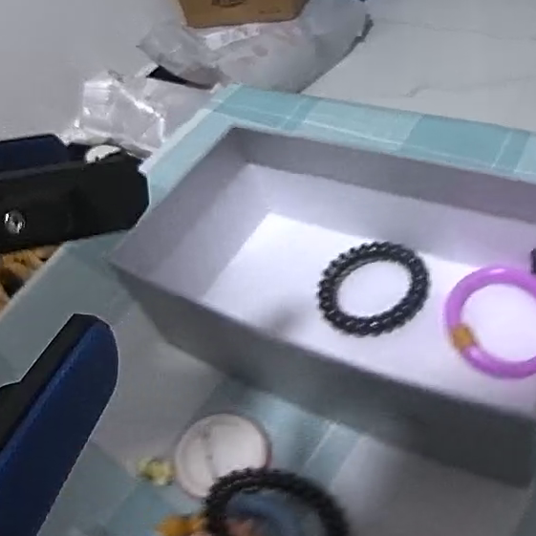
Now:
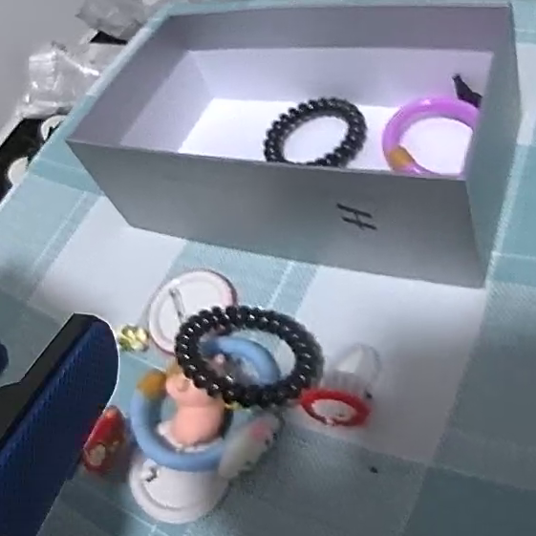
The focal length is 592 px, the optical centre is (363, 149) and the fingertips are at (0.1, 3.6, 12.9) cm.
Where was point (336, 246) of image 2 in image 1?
[383, 422]
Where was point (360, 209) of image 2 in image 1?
[412, 408]
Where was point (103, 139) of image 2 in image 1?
[147, 265]
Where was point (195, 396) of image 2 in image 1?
out of view
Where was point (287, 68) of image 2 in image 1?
[352, 203]
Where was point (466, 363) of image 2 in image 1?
out of view
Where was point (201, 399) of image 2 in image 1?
out of view
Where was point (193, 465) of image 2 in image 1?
out of view
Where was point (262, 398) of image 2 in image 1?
out of view
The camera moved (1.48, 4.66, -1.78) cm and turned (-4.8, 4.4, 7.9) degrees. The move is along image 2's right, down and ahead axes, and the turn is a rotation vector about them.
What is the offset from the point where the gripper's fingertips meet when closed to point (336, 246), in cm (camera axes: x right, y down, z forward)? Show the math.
Same point in image 1: (383, 422)
Lens distortion: too large to triangulate
Depth by eye ≈ 22.3 cm
Right of the camera = (x − centre x) × depth ÷ focal length = (336 − 363) × 22.3 ÷ 592 = -1.0 cm
Down from the camera = (y − centre y) × depth ÷ focal length = (246 − 149) × 22.3 ÷ 592 = 3.7 cm
Offset = (right, down, depth) − fingertips = (-1.0, 3.7, 22.3) − (0.1, 3.6, 12.9) = (-1.1, 0.1, 9.4) cm
Would the fingertips close on that exact spot? no
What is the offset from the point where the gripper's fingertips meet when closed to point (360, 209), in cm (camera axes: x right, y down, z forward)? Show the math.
Same point in image 1: (412, 408)
Lens distortion: too large to triangulate
Depth by eye ≈ 20.0 cm
Right of the camera = (x − centre x) × depth ÷ focal length = (360 − 363) × 20.0 ÷ 592 = -0.1 cm
Down from the camera = (y − centre y) × depth ÷ focal length = (209 − 149) × 20.0 ÷ 592 = 2.0 cm
Offset = (right, down, depth) − fingertips = (-0.1, 2.0, 20.0) − (0.1, 3.6, 12.9) = (-0.2, -1.6, 7.1) cm
Would the fingertips close on that exact spot? no
